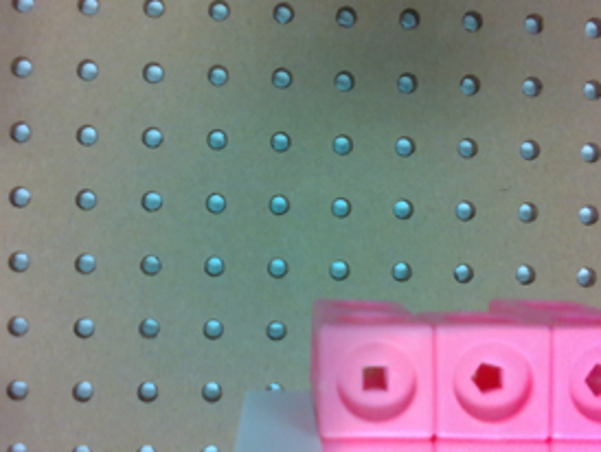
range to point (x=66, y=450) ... 0.265 m
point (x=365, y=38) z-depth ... 0.272 m
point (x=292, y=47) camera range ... 0.270 m
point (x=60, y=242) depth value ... 0.265 m
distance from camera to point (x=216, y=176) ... 0.269 m
